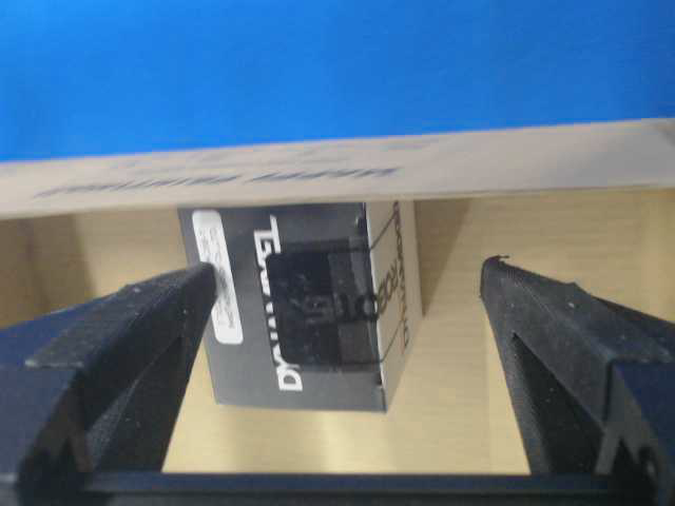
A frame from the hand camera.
the spot at column 449, row 348 distance from viewpoint = 21.6 centimetres.
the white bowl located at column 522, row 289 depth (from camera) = Not in the image.
depth reading for the spot at column 121, row 487 = 8.1 centimetres.
cardboard box visible = True.
